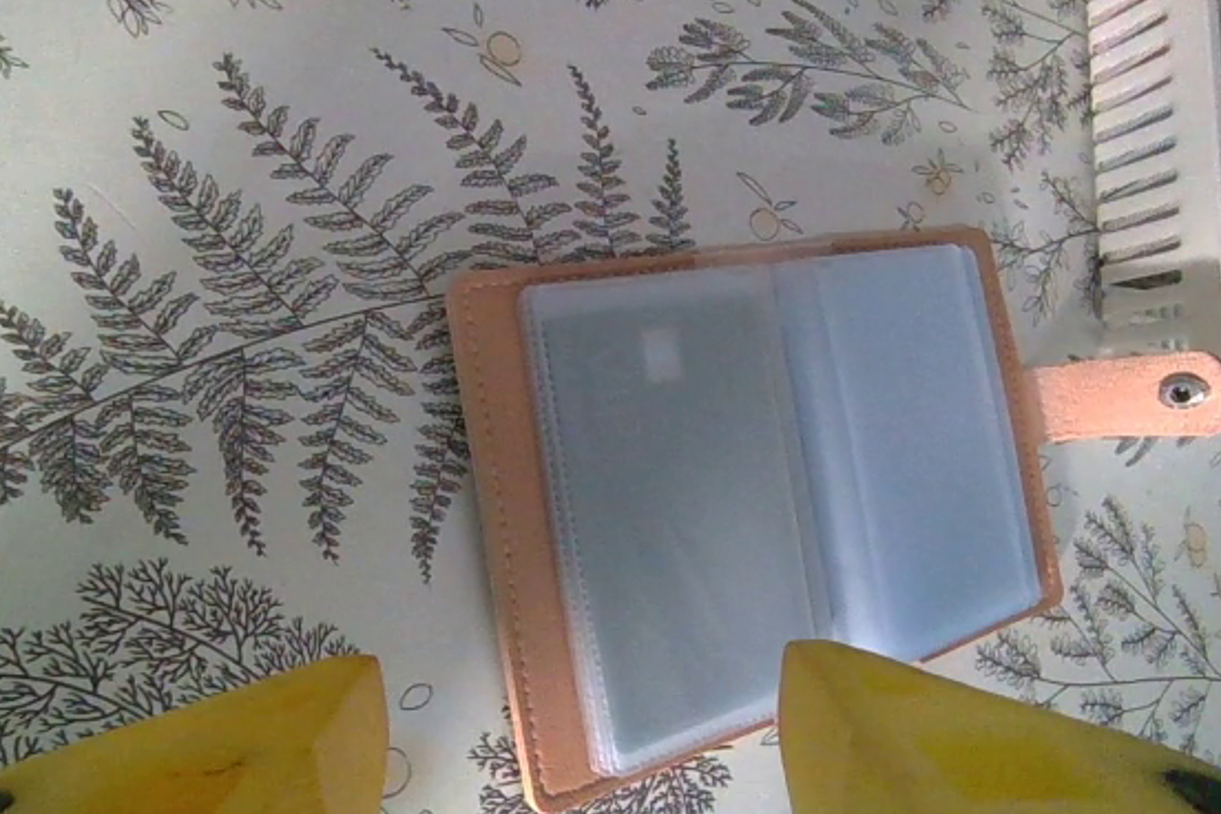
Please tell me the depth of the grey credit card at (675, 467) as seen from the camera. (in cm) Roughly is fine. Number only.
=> 18
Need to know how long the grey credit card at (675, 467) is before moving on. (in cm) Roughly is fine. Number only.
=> 10
